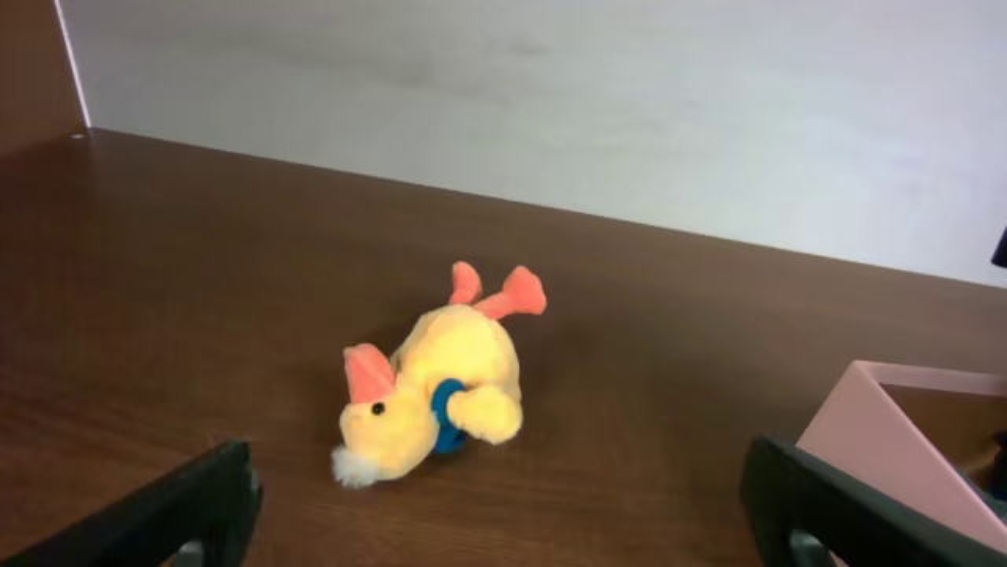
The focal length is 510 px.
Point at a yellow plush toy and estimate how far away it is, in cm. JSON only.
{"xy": [435, 394], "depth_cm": 26.6}
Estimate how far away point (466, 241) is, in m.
0.510
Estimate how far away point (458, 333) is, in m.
0.286
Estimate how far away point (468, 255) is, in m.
0.486
